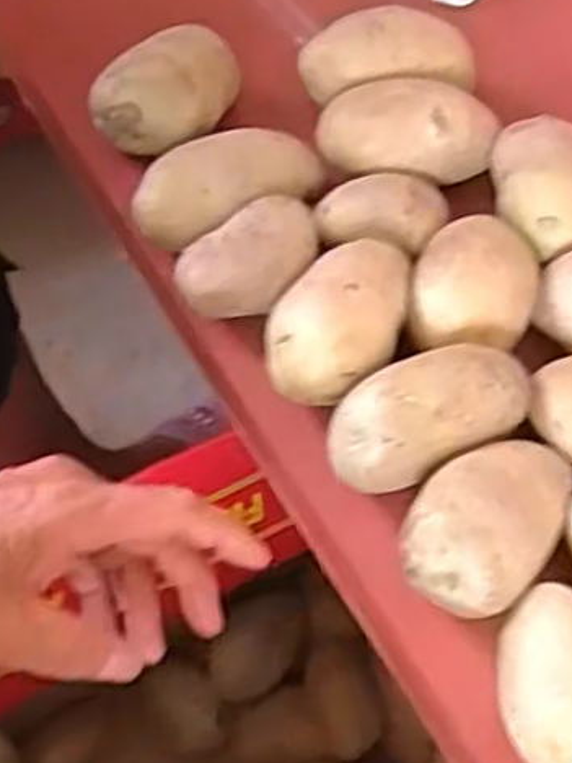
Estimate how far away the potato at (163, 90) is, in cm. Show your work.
Endpoints: (93, 125), (234, 54)
True span: about 8.1 cm
Span in pixels = sqrt((234 - 93)^2 + (125 - 54)^2) = 158 px
Focal length: about 980 px
Depth = focal length * true span / span in pixels = 980 * 8.1 / 158 = 50.2 cm
